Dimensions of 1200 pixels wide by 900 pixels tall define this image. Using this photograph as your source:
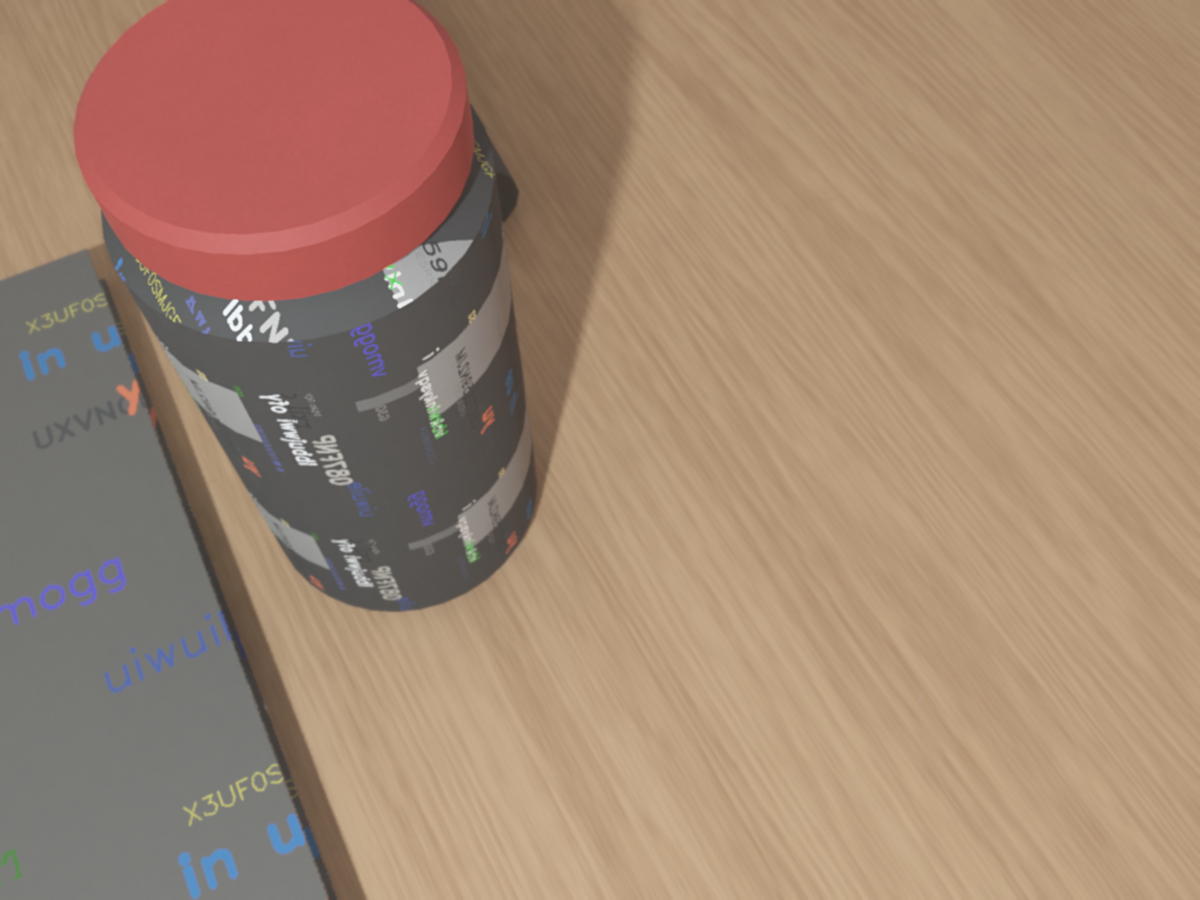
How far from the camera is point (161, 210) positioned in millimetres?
172

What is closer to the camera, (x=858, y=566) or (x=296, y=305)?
(x=296, y=305)

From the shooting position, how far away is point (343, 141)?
178 millimetres

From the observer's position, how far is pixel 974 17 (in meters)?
0.384

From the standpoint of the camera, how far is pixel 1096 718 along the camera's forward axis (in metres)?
0.271

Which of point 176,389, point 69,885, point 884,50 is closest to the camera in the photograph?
point 69,885

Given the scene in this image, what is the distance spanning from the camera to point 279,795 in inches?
9.92

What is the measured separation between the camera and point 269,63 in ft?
0.611

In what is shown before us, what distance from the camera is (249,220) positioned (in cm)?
17.1

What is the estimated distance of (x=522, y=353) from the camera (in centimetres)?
32.3

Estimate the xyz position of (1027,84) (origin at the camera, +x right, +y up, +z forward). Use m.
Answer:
(0.132, 0.113, 0.369)

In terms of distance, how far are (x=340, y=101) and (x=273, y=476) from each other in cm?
7.7

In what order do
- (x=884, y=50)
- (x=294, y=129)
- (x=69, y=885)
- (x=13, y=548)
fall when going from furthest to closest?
(x=884, y=50) → (x=13, y=548) → (x=69, y=885) → (x=294, y=129)

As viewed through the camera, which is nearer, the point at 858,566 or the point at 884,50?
the point at 858,566

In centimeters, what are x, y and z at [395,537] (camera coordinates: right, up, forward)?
(-4.2, -1.8, 24.7)

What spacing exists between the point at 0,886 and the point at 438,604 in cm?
10.6

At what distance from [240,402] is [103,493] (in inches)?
4.14

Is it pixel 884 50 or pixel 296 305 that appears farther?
pixel 884 50

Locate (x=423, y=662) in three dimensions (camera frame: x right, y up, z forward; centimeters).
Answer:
(-4.1, -5.0, 28.1)

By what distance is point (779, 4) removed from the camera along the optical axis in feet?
1.276

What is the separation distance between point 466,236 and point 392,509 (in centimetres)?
6.7

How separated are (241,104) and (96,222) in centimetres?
19.1

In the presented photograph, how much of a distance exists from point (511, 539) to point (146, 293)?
11.6 cm
